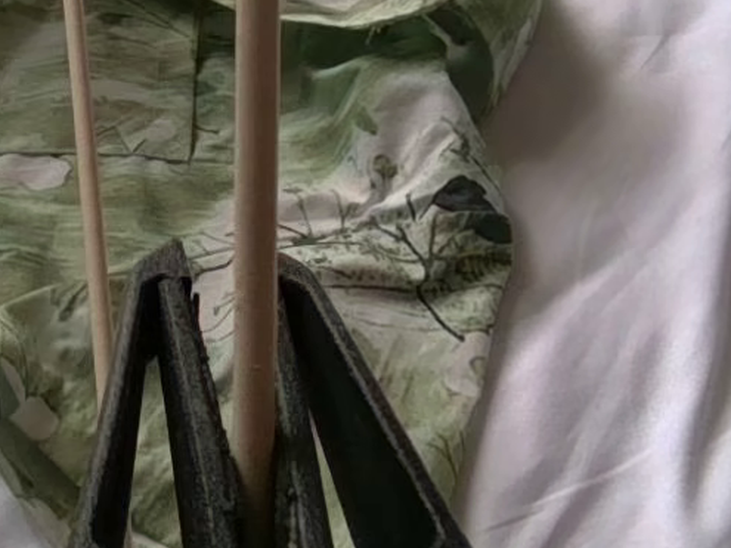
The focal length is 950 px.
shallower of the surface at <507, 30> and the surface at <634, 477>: The surface at <634, 477>
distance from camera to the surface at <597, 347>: 343 millimeters
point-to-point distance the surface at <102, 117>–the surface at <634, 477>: 245 millimeters
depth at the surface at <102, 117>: 393 millimeters
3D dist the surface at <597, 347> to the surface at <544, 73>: 131 millimeters
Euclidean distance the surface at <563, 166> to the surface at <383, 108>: 74 millimeters
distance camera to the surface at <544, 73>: 418 millimeters
